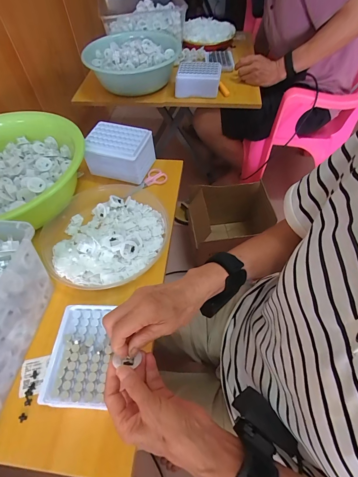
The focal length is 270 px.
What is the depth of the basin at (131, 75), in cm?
85.3
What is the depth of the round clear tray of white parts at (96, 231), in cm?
49.9
